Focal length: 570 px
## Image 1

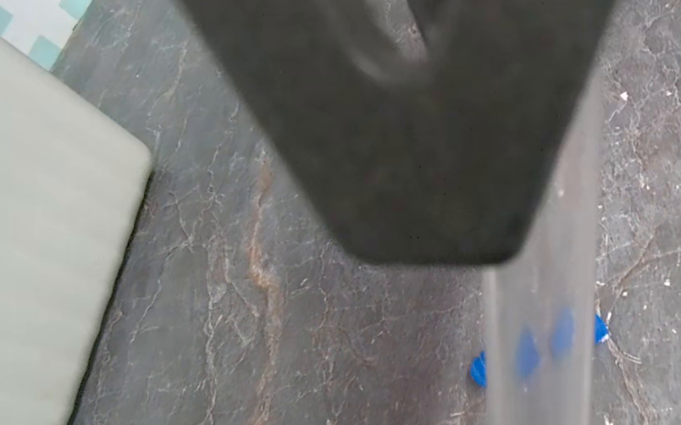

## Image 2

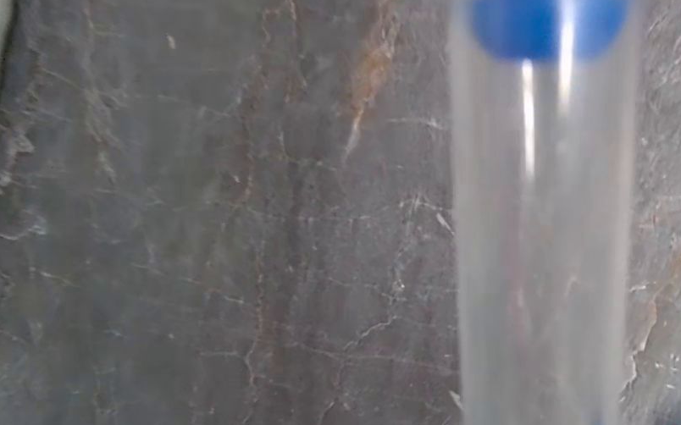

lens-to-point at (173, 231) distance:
20.7 cm
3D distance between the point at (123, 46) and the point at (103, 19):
1.0 cm
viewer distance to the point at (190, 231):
20.4 cm
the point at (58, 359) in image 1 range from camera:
35.0 cm
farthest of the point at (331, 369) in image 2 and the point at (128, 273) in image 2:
the point at (128, 273) in image 2
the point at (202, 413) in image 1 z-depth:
30.9 cm
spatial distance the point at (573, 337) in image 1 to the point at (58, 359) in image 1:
33.5 cm
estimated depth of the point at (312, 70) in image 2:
18.2 cm
